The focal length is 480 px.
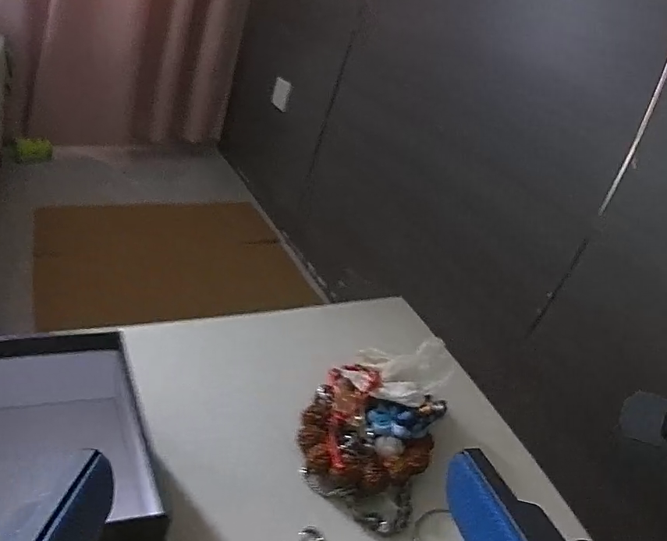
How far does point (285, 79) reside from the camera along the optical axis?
4.373ft

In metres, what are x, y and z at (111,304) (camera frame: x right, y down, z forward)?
(-0.472, 0.066, 0.949)

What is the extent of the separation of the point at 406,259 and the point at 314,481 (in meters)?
0.732

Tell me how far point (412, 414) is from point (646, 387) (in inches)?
18.64

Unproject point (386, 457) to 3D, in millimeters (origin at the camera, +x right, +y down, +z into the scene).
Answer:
(34, 113, 277)

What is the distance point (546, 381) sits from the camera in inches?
27.36

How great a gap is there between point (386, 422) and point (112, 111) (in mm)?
1518

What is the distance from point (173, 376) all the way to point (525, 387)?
2.005ft

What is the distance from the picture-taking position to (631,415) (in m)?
0.150

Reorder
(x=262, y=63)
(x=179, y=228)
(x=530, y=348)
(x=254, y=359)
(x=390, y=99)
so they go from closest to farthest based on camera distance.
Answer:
(x=254, y=359)
(x=530, y=348)
(x=390, y=99)
(x=179, y=228)
(x=262, y=63)

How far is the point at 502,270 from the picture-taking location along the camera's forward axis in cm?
77.2

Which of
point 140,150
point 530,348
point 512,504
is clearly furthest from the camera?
point 140,150

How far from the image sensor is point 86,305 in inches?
36.17

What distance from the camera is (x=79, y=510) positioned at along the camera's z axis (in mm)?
75

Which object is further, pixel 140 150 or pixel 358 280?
pixel 140 150

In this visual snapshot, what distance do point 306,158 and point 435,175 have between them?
47.6 centimetres

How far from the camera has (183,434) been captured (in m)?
0.268

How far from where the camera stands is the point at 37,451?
21.8 cm

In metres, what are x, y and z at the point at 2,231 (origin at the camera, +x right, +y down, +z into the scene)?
(-0.840, -0.124, 1.025)

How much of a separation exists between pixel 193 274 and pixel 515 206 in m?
0.747

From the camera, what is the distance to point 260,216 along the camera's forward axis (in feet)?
4.781

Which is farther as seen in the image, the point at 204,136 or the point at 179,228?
the point at 204,136
